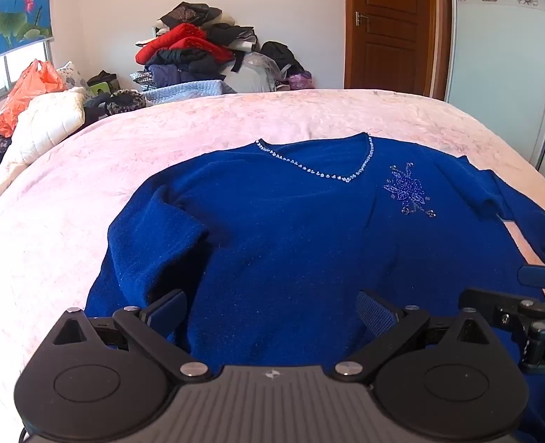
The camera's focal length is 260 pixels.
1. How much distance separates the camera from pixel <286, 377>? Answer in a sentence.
It's about 0.05m away.
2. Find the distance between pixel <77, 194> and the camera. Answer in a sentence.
Its depth is about 0.34m.
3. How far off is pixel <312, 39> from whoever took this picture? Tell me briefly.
About 1.92m from the camera.
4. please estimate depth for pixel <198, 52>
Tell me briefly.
1.45m.
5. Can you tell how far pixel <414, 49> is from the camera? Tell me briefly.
1.82m.
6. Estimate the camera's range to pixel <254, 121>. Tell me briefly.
Close to 0.52m.
